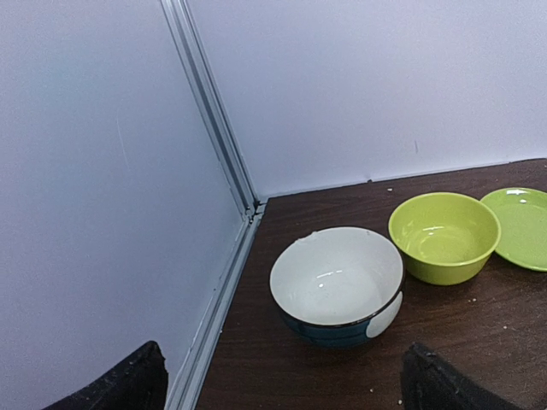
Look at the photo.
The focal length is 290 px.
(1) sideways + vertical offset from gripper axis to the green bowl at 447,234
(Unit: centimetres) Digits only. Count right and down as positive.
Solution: 18.1, 5.0
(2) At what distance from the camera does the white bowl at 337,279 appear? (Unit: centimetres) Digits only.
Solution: 26.8
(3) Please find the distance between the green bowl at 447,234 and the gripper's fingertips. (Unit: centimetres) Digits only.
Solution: 26.4
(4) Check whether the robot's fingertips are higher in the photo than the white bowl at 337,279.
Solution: no
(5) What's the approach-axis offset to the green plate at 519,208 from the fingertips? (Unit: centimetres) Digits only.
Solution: 20.0
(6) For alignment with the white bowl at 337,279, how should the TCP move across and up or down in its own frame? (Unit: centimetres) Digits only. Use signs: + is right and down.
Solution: 5.2, 8.2
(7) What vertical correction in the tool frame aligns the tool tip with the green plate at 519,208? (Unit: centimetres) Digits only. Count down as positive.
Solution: 2.4
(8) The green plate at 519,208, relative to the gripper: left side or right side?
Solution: right
